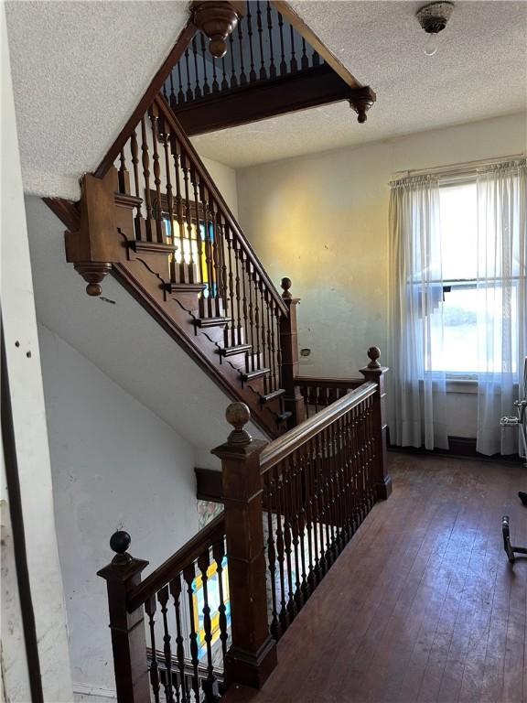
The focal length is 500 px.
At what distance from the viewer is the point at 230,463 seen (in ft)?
6.44

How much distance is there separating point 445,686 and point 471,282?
334cm

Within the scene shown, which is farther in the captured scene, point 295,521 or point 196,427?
point 196,427

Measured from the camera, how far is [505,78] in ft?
10.9

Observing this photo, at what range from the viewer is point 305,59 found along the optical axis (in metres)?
3.46

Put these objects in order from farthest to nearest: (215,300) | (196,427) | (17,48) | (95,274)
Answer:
(196,427), (215,300), (95,274), (17,48)

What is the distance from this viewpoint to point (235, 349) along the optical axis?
335 cm

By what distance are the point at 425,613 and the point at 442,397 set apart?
2485 millimetres

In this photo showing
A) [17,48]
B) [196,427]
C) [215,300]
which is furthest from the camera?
[196,427]

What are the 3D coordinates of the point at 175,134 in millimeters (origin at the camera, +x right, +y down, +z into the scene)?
(-497, -1223, 2795)

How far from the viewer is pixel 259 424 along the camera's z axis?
150 inches

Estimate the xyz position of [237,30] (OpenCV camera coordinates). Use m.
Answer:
(-0.21, -2.53, 3.92)

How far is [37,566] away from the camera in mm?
570

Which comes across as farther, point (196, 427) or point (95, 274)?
point (196, 427)

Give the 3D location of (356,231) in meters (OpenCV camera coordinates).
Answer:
(0.90, -1.17, 4.82)

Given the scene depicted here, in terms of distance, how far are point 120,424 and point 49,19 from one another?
2.94 metres

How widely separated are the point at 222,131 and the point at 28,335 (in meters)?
4.03

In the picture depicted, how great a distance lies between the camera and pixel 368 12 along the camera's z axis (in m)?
2.48

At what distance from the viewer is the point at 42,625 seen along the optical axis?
1.89 ft

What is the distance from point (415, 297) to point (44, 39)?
12.0 feet

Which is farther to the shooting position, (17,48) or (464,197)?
(464,197)

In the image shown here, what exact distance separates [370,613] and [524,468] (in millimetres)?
2470

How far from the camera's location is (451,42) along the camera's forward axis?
2820mm
